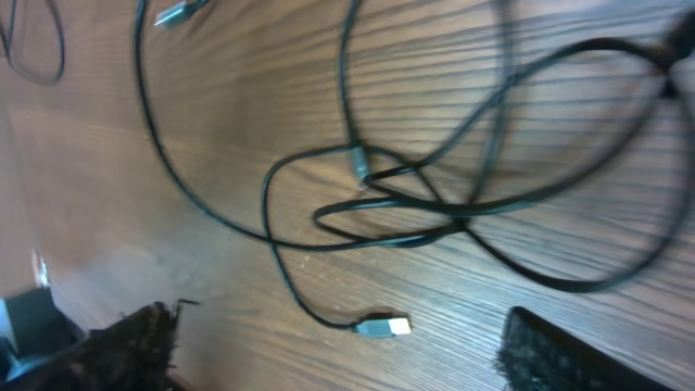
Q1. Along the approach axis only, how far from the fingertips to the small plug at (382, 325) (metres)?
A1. 0.132m forward.

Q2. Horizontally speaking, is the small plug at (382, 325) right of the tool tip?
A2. Yes

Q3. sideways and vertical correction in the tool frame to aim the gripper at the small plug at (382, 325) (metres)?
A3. 0.028m right; 0.132m down.

